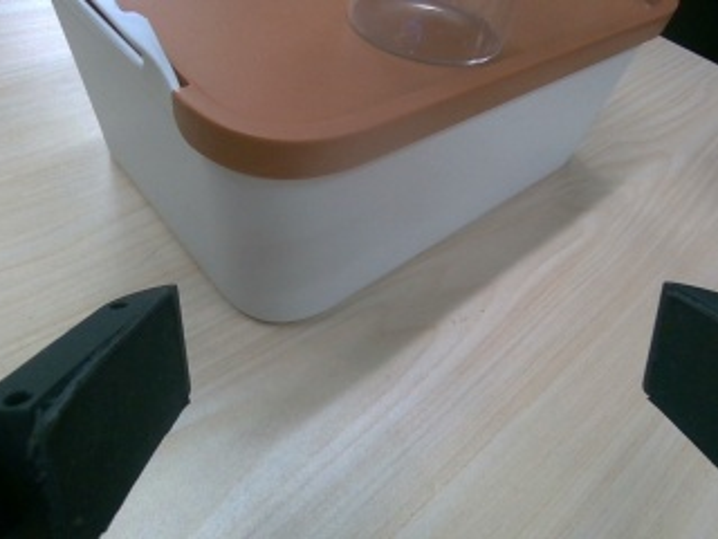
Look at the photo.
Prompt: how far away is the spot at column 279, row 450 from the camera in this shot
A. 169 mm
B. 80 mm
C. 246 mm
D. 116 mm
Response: A

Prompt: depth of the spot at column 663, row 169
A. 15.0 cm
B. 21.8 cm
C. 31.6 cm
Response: C

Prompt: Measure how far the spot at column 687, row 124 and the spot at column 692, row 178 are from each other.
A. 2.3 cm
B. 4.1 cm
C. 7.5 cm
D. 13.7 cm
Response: C

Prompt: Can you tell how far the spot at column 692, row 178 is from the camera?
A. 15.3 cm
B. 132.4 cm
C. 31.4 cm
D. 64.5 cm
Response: C

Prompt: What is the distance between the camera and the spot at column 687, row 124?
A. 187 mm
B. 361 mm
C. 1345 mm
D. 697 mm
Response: B

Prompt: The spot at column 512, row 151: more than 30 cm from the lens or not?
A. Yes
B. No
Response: B

